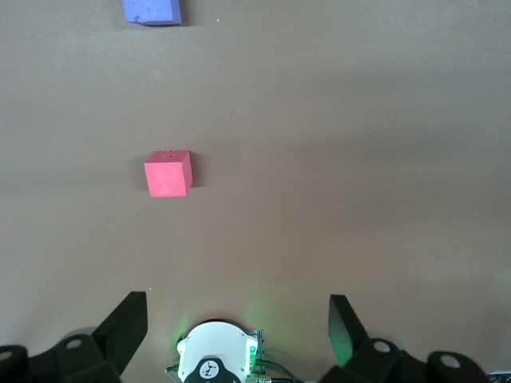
> The block at [168, 167] — how wide is it in reality?
Options: 71 mm | 20 mm | 30 mm | 46 mm
71 mm
> i need the depth for the block at [168, 167]
Options: 226 mm | 105 mm | 484 mm
484 mm
